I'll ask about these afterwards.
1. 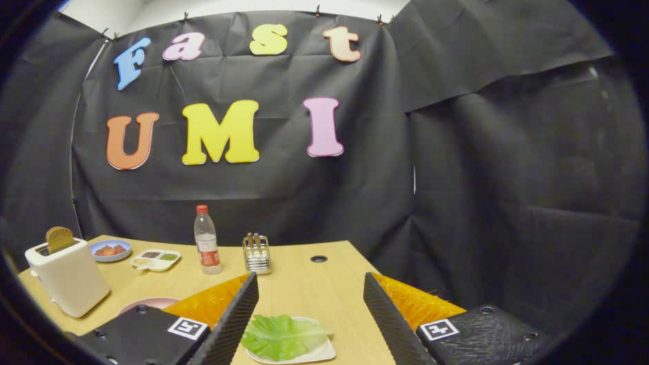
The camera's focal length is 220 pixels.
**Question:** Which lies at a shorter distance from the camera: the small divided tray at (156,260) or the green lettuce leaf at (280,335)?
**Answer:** the green lettuce leaf

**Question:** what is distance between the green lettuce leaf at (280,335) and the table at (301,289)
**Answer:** about 216 millimeters

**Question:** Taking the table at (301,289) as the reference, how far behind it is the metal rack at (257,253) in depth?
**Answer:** about 102 millimeters

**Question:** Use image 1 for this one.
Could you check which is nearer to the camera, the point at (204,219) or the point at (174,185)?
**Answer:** the point at (204,219)

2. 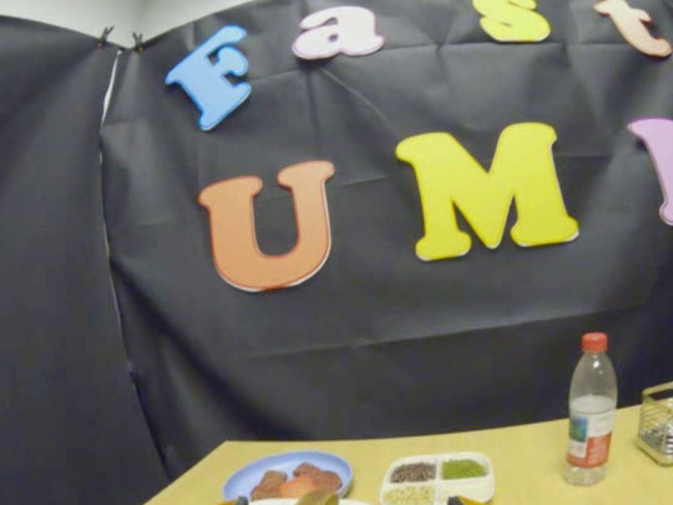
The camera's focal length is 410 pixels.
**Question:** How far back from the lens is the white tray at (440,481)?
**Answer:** about 479 millimeters

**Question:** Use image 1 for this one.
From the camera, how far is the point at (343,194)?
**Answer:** about 1035 millimeters

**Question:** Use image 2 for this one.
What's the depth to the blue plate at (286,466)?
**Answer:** about 606 millimeters

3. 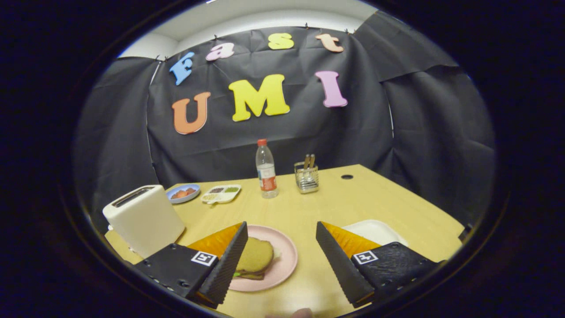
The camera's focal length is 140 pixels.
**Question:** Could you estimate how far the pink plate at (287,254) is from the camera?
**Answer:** about 212 millimeters

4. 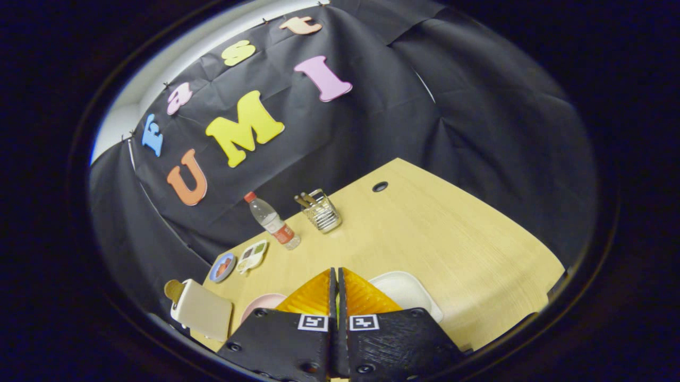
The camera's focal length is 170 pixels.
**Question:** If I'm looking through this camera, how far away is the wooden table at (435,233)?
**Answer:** about 293 millimeters

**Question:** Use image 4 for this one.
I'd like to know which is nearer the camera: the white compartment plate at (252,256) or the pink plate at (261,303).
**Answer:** the pink plate

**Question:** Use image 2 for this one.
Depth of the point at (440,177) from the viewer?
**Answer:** about 858 millimeters

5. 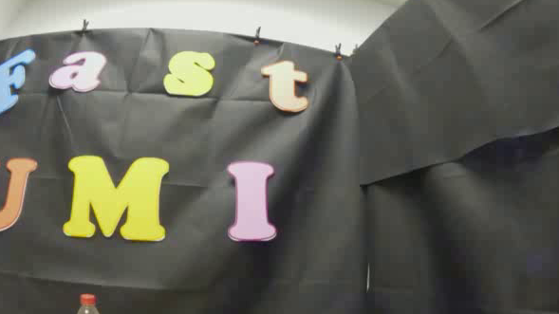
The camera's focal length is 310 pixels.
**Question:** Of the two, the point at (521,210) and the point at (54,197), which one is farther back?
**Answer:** the point at (54,197)

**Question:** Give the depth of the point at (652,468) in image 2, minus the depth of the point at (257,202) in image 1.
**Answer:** -593 millimeters

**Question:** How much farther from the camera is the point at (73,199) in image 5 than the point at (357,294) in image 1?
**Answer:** 400 millimeters

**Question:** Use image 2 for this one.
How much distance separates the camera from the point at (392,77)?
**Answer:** about 899 millimeters

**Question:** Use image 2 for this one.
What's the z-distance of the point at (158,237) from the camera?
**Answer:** about 908 millimeters

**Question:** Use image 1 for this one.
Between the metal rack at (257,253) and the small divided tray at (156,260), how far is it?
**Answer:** about 379 millimeters

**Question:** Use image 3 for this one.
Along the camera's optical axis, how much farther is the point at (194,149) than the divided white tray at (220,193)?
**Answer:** about 253 millimeters

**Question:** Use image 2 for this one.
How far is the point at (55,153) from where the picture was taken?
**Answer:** about 800 millimeters

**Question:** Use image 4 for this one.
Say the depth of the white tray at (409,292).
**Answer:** about 208 millimeters

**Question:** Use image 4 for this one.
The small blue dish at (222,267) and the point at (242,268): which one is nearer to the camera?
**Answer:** the point at (242,268)

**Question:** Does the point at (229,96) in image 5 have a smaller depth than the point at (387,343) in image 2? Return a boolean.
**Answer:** false

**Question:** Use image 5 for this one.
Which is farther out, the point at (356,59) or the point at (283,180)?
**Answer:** the point at (356,59)

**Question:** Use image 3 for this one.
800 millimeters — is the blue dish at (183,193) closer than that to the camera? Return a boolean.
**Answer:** true

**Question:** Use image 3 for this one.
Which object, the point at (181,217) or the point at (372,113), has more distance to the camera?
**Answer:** the point at (372,113)

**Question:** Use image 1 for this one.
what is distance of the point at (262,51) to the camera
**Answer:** about 898 millimeters

